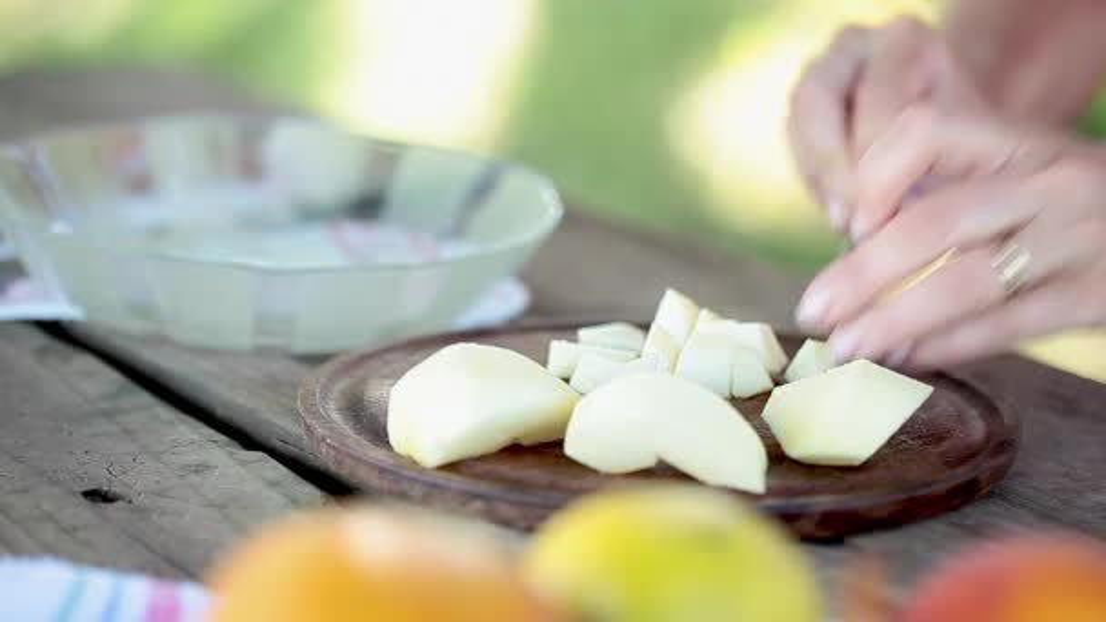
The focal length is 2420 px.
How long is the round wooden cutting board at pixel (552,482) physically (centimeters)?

25.2 cm

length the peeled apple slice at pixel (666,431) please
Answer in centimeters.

6.8 cm

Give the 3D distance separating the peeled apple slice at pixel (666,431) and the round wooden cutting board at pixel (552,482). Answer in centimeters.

4.4 cm

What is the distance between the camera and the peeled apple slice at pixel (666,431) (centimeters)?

84.4 cm

